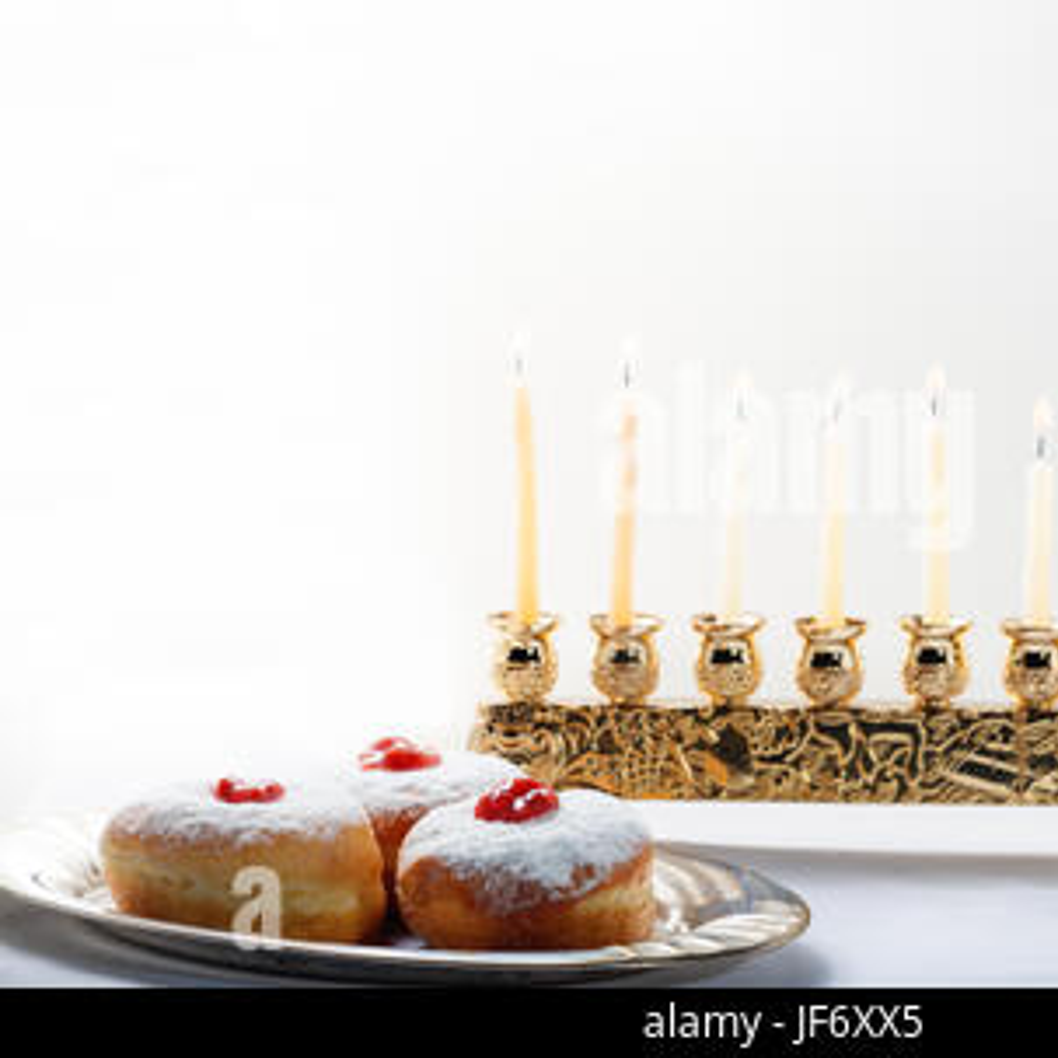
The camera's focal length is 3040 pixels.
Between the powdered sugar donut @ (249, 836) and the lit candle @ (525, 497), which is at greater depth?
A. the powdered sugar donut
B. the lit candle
B
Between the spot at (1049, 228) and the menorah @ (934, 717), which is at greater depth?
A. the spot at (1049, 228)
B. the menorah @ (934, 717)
A
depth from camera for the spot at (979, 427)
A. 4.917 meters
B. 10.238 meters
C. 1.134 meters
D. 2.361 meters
C
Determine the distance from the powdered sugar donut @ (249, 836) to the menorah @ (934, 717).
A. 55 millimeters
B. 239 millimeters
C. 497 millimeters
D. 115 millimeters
B
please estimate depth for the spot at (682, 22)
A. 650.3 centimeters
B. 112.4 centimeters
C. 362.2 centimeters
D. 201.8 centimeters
B
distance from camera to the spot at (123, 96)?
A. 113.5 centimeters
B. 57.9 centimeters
A
